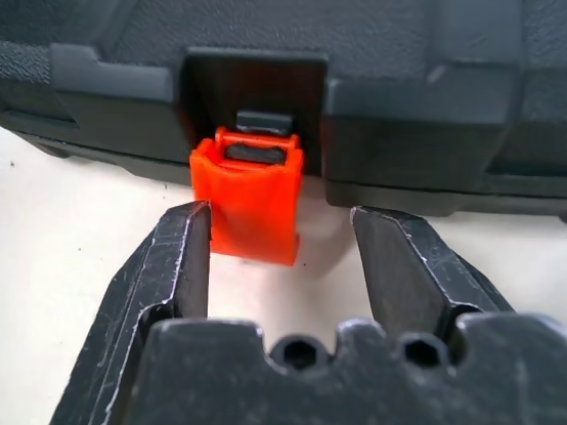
In the real world, how wide is the orange latch located at <248, 197>?
1.1 inches
